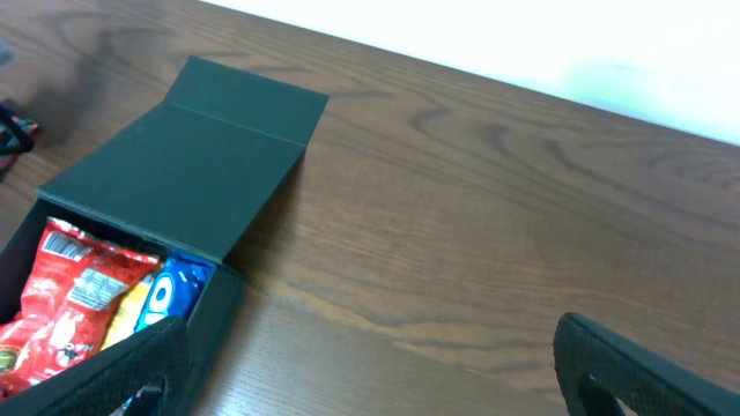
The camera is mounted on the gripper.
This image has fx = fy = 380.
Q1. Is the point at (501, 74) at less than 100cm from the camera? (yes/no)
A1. yes

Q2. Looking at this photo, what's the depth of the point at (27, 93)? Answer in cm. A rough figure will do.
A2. 48

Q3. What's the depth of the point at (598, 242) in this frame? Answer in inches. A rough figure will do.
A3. 16

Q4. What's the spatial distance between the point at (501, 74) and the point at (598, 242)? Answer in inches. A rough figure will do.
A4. 9

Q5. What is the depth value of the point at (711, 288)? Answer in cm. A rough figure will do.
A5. 40

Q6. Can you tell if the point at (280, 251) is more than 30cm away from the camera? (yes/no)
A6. yes

